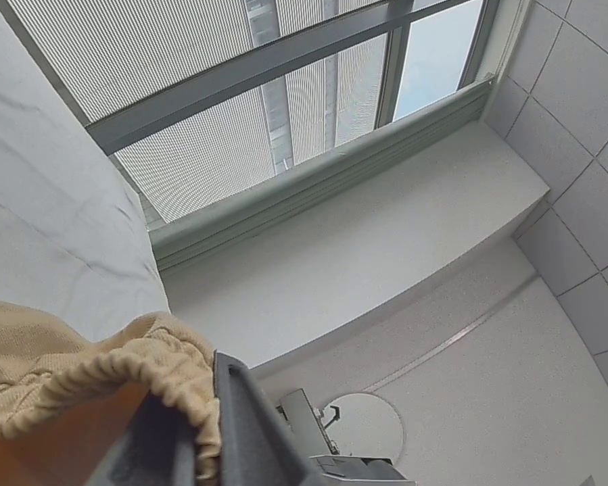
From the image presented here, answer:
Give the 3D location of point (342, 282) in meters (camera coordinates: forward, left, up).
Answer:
(2.254, -0.241, -0.242)

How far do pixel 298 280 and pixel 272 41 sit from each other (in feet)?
4.593

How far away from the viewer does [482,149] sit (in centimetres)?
267.8

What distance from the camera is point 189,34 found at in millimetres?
1170

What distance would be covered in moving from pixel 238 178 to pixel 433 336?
2009 mm

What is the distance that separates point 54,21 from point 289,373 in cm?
267.5

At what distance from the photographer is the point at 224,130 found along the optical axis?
1598 mm

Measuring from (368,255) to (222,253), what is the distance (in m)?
0.936

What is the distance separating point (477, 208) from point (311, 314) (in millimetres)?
1383

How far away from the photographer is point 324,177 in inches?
85.84

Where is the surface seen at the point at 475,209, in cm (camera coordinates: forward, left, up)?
(247.8, -122.1, 19.6)

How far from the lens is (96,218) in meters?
0.886

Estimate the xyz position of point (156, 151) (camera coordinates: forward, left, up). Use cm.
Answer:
(146.6, 66.4, 41.5)

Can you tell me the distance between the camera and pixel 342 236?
2365 millimetres

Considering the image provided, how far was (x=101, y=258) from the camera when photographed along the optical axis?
0.819 metres

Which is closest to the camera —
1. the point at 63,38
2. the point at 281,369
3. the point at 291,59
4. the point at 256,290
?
the point at 63,38

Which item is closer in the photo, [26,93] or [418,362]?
[26,93]

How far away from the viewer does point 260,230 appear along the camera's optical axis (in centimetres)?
227.5

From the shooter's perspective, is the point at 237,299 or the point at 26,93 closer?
the point at 26,93

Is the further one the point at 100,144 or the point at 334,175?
the point at 334,175

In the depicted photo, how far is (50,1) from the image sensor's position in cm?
74.4

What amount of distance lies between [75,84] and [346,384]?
8.689 feet

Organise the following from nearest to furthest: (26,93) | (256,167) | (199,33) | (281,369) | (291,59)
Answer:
(26,93) → (199,33) → (291,59) → (256,167) → (281,369)
